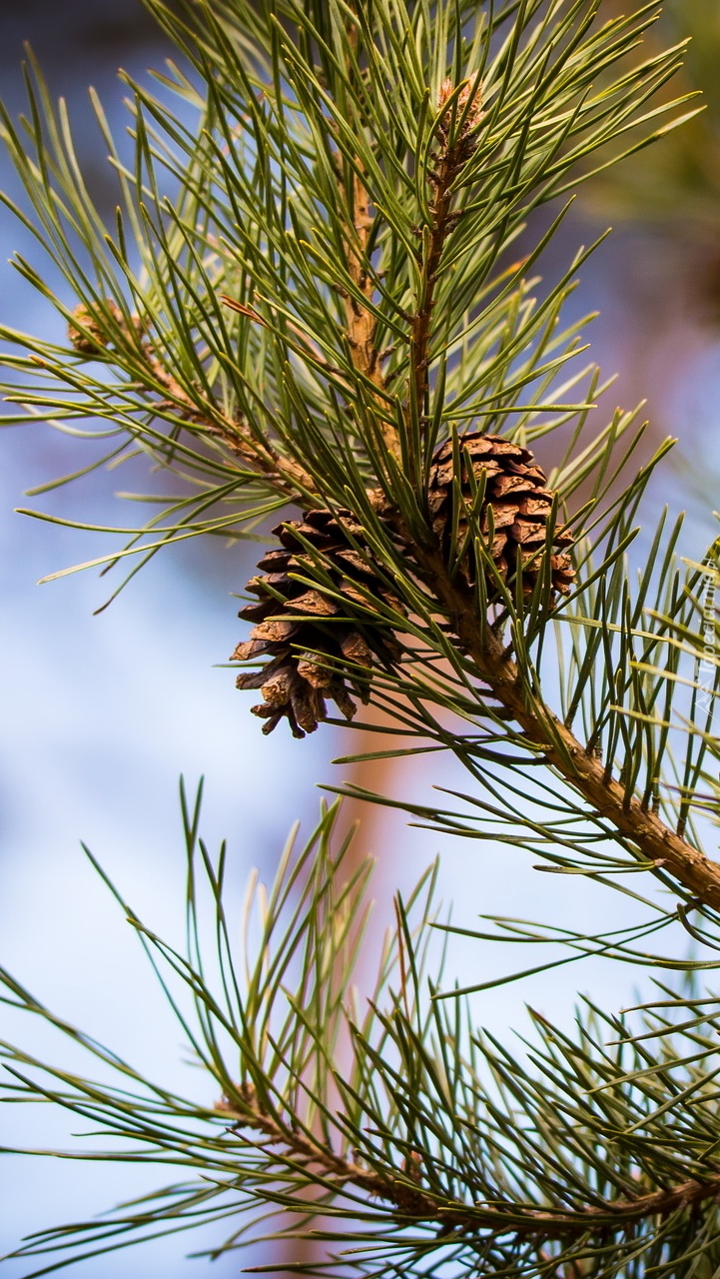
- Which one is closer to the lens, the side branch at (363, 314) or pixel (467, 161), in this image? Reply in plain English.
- Pixel (467, 161), by the look of it.
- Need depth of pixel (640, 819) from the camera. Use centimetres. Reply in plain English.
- Roughly 30.0 cm from the viewpoint.
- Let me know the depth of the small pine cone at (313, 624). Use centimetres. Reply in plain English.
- Around 29.9 cm.
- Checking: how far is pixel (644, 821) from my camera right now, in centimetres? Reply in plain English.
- About 30.0 cm from the camera.
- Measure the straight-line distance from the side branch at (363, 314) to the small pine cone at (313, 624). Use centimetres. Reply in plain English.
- Around 7.8 cm, point to point.
